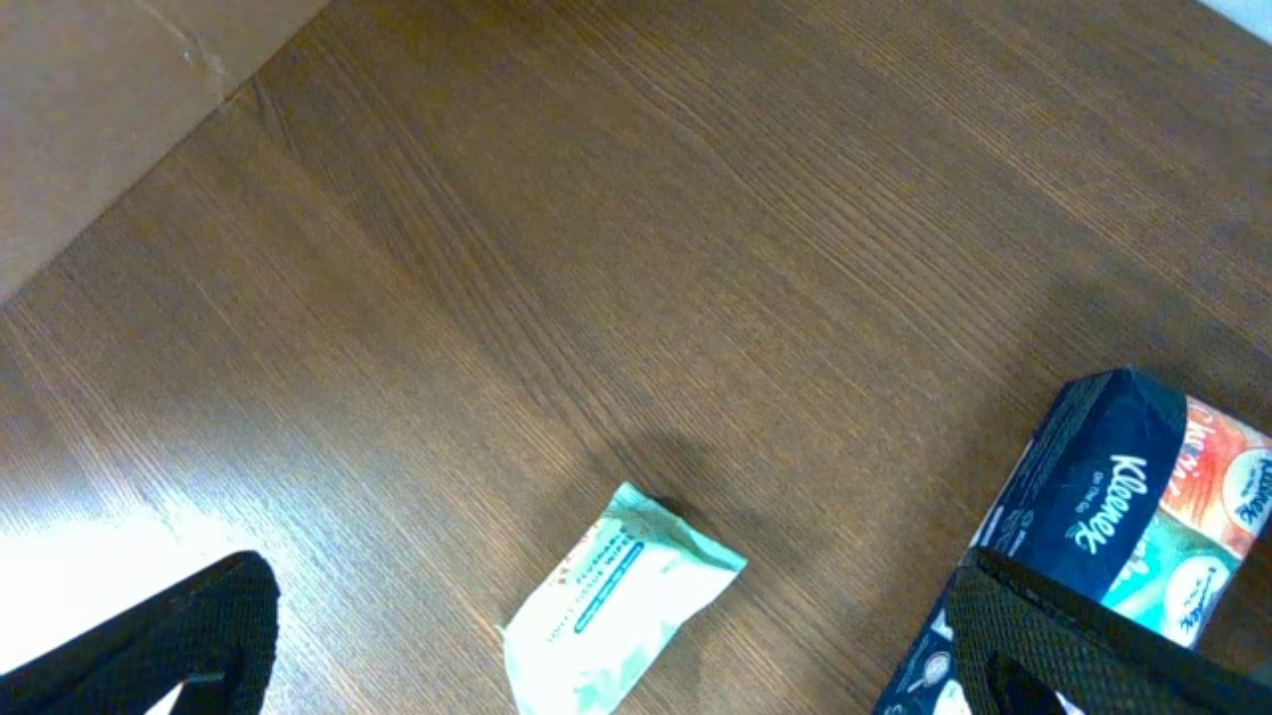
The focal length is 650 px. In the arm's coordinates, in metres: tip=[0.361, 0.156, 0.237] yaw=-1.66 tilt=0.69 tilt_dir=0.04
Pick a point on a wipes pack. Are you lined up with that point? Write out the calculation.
Wipes pack: at (642, 572)
Spot straight below the gripper: (683, 534)
Offset right in the picture ≈ -0.018 m
Offset up in the picture ≈ -0.017 m
Picture right, in the arm's axes = (cos(yaw), sin(yaw)) = (cos(-1.66), sin(-1.66)) = (-0.089, -0.996)
Picture up, in the arm's axes = (-sin(yaw), cos(yaw)) = (0.996, -0.089)
Move = offset right × picture right + offset up × picture up = -0.018 × (-0.089, -0.996) + (-0.017) × (0.996, -0.089) = (-0.015, 0.019) m
Target = tip + move = (0.361, 0.156) + (-0.015, 0.019) = (0.346, 0.175) m
Length of the move = √((-0.015)² + 0.019²) = 0.024 m
Lined up (within 0.02 m)? 0.024 ≥ 0.02, so no
